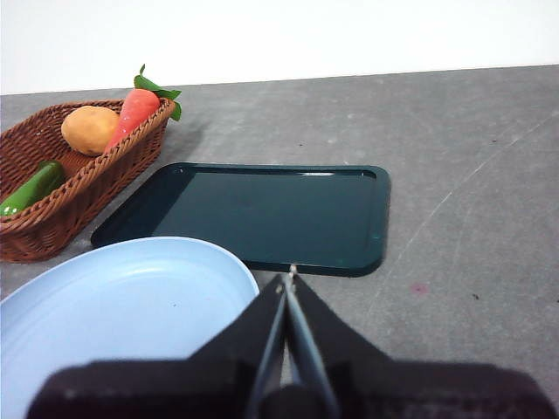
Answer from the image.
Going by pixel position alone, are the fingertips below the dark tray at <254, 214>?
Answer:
Yes.
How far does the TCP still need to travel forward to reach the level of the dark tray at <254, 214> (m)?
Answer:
Close to 0.249 m.
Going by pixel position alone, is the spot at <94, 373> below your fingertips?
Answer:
Yes.
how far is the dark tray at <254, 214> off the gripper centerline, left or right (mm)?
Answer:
Approximately 31 mm to the left.
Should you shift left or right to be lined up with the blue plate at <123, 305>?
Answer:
Left for the blue plate at <123, 305>.
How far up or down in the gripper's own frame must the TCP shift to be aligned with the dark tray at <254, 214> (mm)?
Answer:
The up/down offset of the dark tray at <254, 214> from the tool axis, in the tool frame, is 71 mm down.
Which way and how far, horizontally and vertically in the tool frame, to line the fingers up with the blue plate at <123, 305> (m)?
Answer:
Move 0.123 m to the left and 0.104 m down.
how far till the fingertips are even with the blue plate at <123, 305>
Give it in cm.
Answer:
14.7 cm.
